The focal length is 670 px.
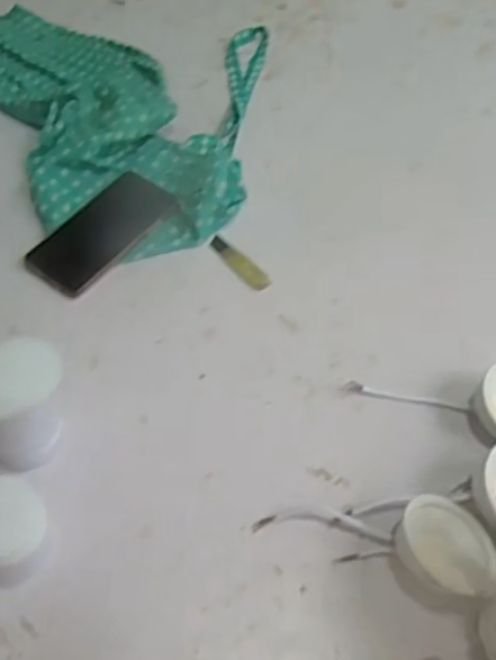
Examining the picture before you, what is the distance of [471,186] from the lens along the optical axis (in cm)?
76.2

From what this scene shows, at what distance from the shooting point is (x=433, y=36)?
3.061ft

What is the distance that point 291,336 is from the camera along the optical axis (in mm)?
632

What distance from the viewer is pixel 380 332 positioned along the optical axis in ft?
2.087

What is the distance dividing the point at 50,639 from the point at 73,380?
0.208 meters

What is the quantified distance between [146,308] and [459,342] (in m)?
0.290

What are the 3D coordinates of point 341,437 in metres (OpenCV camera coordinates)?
(0.076, 0.089, 0.564)

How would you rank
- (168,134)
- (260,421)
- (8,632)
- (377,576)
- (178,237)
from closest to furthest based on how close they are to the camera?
(8,632) → (377,576) → (260,421) → (178,237) → (168,134)

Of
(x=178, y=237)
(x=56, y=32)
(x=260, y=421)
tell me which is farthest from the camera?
(x=56, y=32)

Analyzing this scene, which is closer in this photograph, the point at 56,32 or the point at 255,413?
the point at 255,413

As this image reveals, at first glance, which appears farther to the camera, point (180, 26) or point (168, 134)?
point (180, 26)

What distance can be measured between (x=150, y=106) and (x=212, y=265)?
218 mm

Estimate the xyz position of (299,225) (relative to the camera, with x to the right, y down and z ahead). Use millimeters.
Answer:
(54, -111, 718)

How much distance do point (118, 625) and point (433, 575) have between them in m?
0.219

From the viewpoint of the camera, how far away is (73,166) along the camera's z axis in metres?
0.714

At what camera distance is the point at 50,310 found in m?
0.620

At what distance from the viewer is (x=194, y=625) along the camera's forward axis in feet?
1.551

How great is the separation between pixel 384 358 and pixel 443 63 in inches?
19.22

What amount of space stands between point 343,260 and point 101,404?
0.287 metres

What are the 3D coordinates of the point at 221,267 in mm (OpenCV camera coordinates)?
(-27, -63, 669)

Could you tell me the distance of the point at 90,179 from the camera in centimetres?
71.8

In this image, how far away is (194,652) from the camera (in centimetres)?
45.3

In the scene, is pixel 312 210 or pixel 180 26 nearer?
pixel 312 210
